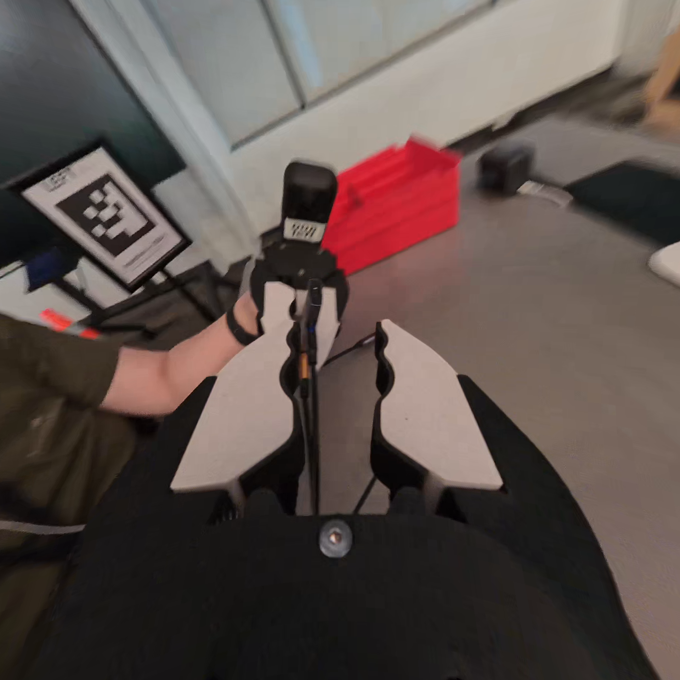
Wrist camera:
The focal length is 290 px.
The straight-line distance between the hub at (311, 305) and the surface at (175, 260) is 313.6 cm.
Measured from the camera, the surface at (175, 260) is 277.4 cm away.
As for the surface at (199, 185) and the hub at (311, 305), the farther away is the surface at (199, 185).
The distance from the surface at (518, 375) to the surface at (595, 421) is 6.6 cm.
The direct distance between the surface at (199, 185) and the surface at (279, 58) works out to 110.1 cm.
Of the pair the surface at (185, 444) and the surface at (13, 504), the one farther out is the surface at (13, 504).
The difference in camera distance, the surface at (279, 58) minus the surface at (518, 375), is 182.3 cm.
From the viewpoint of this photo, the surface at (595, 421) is 23.0 cm away.
